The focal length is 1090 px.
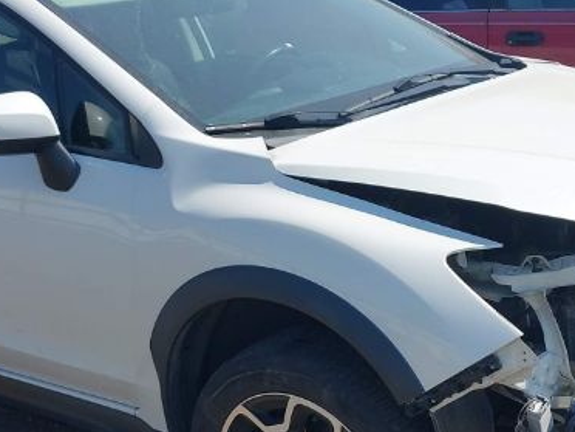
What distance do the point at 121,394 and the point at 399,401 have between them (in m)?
1.07

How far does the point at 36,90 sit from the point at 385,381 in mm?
1543

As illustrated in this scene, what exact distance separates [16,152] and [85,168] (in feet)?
0.72

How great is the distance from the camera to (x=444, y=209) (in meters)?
2.95

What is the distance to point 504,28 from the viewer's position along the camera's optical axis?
656 cm

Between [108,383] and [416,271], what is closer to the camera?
[416,271]

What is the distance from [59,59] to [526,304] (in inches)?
64.1

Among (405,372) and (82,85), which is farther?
(82,85)

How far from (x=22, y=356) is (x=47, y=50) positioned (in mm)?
1018

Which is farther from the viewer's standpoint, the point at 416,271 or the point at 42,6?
the point at 42,6

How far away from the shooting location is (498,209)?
9.77 feet

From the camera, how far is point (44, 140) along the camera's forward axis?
3225 millimetres

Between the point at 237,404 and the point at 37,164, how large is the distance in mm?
983

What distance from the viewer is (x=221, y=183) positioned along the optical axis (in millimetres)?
3105

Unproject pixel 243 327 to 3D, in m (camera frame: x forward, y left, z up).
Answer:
(3.25, 0.13, -0.33)

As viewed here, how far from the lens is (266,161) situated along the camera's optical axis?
307cm

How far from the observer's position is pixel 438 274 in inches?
107

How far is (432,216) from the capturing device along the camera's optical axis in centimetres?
294

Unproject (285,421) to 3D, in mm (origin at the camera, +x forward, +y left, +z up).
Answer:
(3008, 7, -569)

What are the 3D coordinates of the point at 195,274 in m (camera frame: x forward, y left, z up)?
(3.09, 0.26, -0.17)

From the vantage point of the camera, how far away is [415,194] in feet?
9.60
